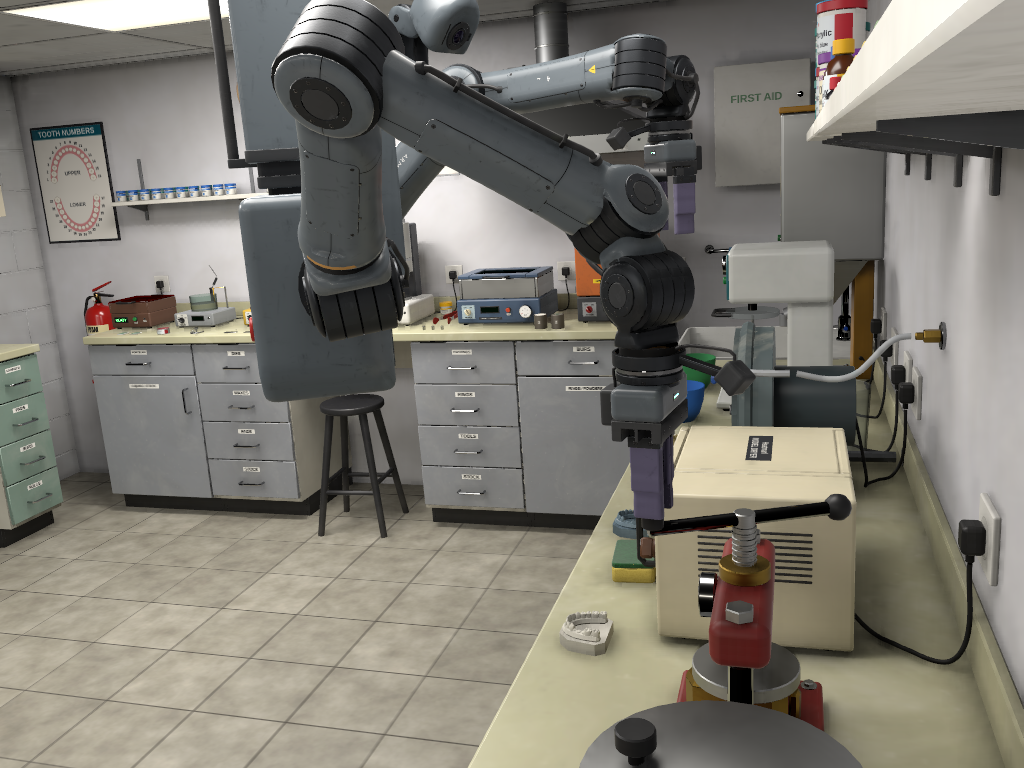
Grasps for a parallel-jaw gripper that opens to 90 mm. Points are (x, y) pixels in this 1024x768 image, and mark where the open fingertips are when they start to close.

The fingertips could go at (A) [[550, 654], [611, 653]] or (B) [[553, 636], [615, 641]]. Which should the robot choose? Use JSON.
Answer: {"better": "B", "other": "slips"}

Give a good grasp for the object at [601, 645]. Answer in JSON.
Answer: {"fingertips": [[552, 637], [619, 635]]}

